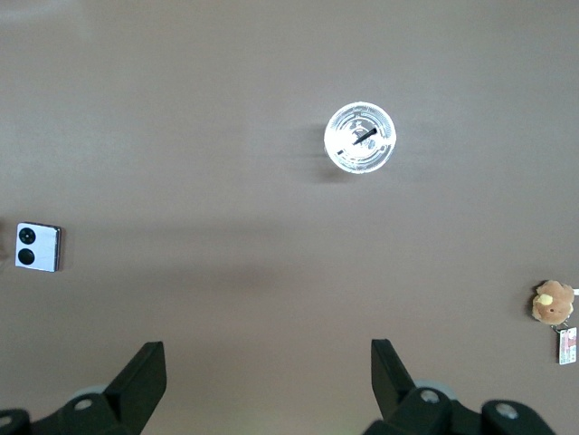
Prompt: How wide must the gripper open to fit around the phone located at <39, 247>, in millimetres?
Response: Around 85 millimetres across.

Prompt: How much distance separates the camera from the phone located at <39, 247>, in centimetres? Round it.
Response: About 65 centimetres.

